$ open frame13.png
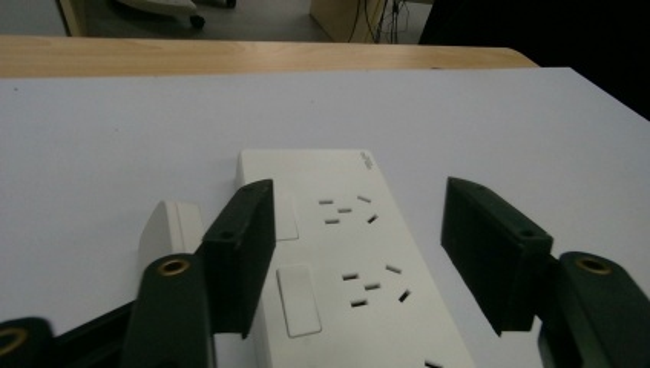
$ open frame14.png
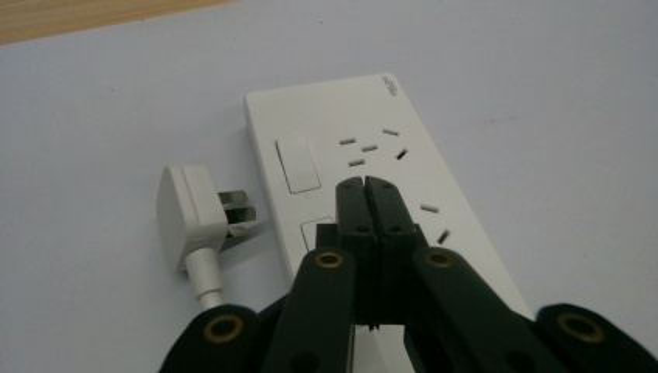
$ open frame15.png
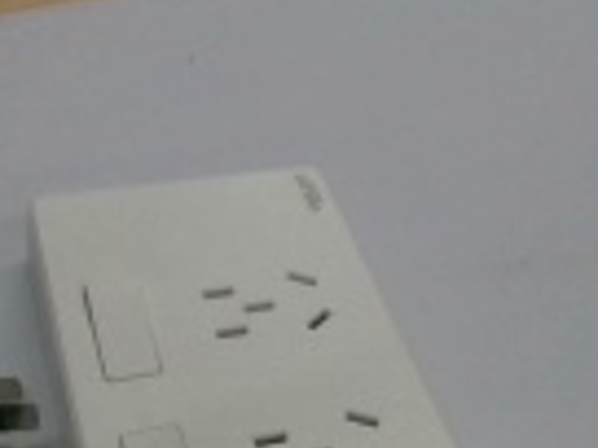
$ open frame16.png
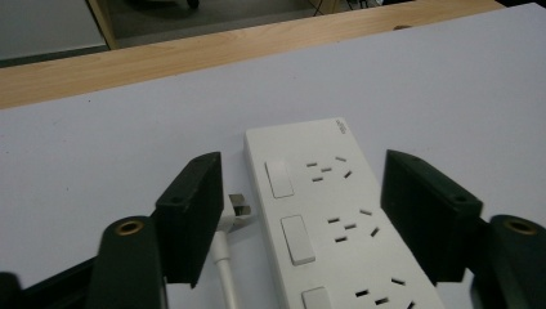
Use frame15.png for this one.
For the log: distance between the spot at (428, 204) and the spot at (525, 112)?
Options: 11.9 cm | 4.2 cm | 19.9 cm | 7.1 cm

7.1 cm

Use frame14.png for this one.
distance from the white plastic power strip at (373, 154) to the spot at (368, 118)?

2.2 cm

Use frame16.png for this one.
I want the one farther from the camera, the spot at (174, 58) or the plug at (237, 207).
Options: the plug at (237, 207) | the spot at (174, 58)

the spot at (174, 58)

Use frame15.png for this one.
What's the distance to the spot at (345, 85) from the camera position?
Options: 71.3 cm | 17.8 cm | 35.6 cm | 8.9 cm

35.6 cm

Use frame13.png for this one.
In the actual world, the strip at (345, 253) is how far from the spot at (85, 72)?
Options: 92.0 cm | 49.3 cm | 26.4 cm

26.4 cm

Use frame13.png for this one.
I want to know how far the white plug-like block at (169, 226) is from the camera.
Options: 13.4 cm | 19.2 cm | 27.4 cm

13.4 cm

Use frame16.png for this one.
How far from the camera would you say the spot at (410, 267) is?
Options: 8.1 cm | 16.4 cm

16.4 cm

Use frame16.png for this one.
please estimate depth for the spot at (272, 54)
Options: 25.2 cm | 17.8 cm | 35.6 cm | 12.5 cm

35.6 cm

